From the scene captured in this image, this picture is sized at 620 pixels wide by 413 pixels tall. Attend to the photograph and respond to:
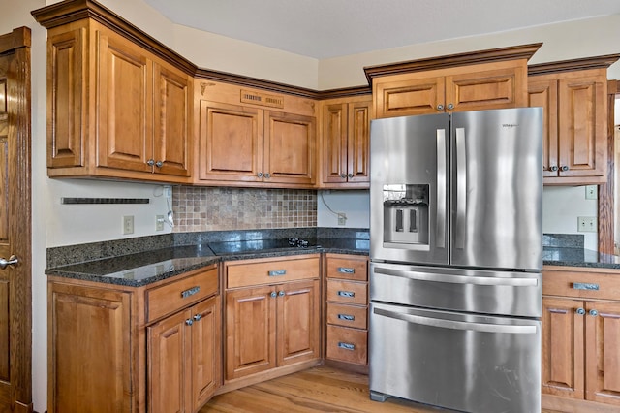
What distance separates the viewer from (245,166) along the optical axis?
2656 millimetres

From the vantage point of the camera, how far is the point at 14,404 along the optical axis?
6.25 ft

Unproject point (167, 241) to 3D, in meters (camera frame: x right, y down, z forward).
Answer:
(-1.09, 0.27, 2.65)

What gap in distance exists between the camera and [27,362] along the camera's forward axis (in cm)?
187

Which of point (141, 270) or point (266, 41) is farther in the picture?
point (266, 41)

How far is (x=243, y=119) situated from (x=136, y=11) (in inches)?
38.4

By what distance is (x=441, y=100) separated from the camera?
2.28 meters

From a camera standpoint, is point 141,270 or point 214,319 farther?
point 214,319

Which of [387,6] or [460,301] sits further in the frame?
[387,6]

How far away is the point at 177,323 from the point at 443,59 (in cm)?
225

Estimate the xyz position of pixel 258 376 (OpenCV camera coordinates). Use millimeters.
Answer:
(-364, 1193, 2430)

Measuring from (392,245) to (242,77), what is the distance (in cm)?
165

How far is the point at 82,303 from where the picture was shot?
5.47 feet

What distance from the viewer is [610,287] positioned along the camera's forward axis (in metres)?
1.99

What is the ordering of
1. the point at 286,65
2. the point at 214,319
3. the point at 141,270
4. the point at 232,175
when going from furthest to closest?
1. the point at 286,65
2. the point at 232,175
3. the point at 214,319
4. the point at 141,270

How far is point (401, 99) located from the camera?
7.78 ft

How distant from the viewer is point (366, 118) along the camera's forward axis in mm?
2834

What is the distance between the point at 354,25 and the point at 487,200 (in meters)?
1.68

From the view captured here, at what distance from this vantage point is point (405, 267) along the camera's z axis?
2.16 m

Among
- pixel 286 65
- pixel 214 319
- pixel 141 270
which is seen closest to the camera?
pixel 141 270

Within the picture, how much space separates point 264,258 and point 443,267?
116 cm

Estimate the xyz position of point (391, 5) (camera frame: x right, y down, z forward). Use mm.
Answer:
(564, -1384, 2385)

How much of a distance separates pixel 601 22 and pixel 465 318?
2.42 m
